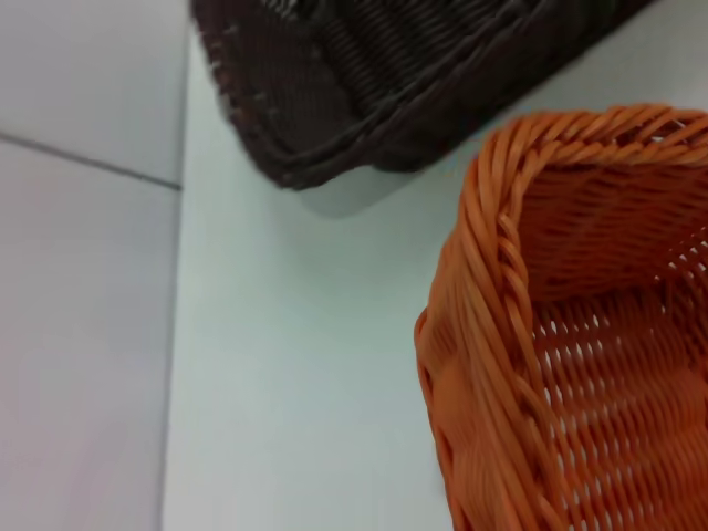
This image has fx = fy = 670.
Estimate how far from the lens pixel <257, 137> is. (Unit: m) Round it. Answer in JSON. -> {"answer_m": 0.34}
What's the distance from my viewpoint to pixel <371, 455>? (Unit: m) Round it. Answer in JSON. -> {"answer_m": 0.40}
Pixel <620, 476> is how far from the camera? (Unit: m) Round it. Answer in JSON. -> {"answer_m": 0.27}
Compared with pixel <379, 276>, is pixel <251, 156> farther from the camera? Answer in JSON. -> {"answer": false}
